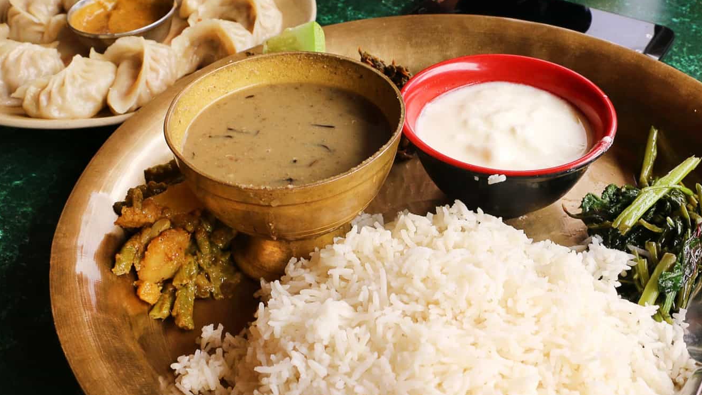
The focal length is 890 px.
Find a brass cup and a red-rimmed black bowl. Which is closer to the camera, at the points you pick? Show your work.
Brass cup: at (286, 205), depth ≈ 32.5 cm
Red-rimmed black bowl: at (514, 181), depth ≈ 35.8 cm
Comparison: 32.5 < 35.8
Closer to the camera: brass cup
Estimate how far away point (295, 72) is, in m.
0.386
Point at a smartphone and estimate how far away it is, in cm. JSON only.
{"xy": [546, 13], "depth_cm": 49.4}
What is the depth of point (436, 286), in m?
0.334
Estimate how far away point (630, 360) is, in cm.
32.3
